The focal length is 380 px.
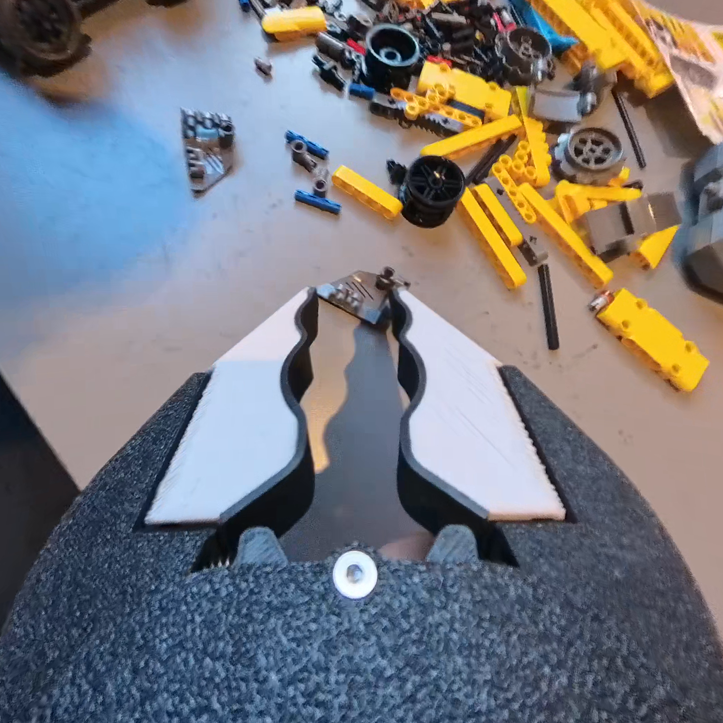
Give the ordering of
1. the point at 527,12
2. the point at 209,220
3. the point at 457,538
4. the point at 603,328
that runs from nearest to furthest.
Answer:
the point at 457,538, the point at 209,220, the point at 603,328, the point at 527,12

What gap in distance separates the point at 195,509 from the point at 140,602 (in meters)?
0.014

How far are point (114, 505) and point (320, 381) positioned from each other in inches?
4.30

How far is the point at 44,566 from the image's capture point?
0.058m

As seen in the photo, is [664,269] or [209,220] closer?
[209,220]

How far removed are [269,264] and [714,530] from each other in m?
0.244

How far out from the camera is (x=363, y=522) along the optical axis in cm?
16.1

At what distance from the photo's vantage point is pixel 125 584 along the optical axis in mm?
57

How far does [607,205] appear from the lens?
0.213m

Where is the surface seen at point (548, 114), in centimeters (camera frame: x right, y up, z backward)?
(11.2, 14.9, -21.7)

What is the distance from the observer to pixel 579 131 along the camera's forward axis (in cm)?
21.2

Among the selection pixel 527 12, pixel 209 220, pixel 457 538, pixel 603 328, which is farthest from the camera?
pixel 527 12

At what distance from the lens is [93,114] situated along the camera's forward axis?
181mm

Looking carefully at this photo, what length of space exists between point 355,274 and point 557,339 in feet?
0.349

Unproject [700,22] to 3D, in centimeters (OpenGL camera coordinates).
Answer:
(27.2, 27.3, -28.4)

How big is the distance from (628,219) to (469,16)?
0.169 metres

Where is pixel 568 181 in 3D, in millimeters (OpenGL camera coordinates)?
(123, 108, -217)

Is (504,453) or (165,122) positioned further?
(165,122)

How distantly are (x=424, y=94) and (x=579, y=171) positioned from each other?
0.101 metres

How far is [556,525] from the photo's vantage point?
0.065 m

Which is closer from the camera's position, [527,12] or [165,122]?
[165,122]

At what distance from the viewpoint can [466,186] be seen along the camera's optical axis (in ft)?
0.666

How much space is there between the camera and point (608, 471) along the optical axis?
7.3 centimetres
